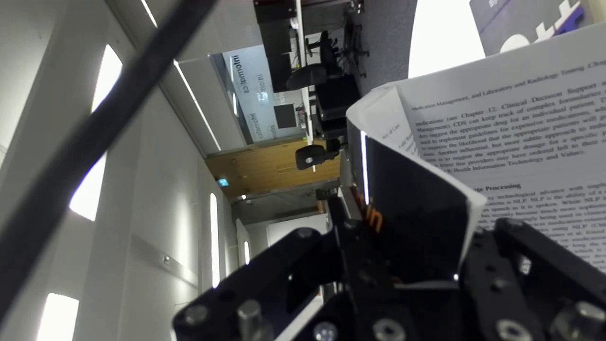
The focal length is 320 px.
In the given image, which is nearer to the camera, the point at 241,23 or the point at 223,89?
the point at 241,23

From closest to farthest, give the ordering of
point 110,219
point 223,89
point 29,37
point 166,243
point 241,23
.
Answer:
1. point 29,37
2. point 110,219
3. point 166,243
4. point 241,23
5. point 223,89

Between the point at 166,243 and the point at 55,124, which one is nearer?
the point at 55,124

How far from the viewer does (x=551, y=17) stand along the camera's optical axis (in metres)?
0.293

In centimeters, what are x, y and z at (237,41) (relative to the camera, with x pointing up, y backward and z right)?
(195.5, -492.5, -91.6)

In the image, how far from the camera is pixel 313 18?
15.275 ft

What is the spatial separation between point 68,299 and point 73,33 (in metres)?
2.466

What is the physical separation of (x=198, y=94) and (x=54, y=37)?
2.750 m

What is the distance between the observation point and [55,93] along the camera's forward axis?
2685 mm

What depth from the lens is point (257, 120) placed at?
618.6 cm

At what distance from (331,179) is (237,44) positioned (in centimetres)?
366.8

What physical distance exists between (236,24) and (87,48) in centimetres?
209.4

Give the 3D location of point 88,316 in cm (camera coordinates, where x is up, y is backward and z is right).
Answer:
(-111.8, -247.2, -159.7)

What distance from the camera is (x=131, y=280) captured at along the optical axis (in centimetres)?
317.7

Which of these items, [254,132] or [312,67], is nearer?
[312,67]

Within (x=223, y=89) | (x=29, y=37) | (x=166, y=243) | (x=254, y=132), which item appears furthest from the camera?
(x=254, y=132)

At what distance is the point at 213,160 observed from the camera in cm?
646.7

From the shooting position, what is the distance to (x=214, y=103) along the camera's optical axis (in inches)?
225.64

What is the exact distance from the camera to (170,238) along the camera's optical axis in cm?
417.0

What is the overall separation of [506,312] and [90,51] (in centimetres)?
410.8

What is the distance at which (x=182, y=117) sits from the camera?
5839mm

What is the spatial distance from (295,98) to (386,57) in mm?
2550

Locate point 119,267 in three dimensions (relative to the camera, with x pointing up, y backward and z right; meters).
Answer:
(-0.897, -2.971, -1.637)
